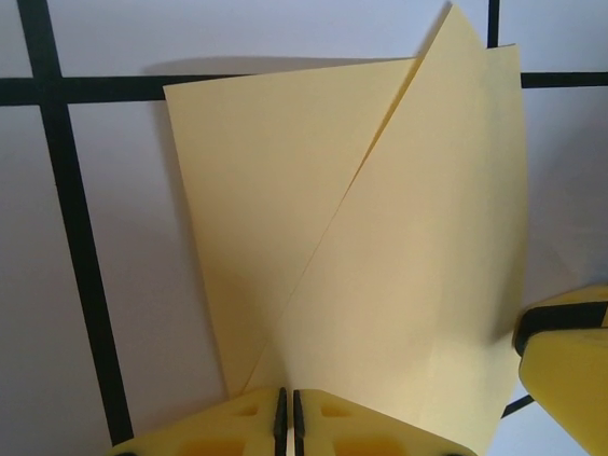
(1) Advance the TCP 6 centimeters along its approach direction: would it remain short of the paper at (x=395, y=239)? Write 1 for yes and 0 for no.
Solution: 0
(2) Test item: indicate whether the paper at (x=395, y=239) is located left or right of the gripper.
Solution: Right.
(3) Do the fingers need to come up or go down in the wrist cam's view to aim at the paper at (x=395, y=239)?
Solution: Up.
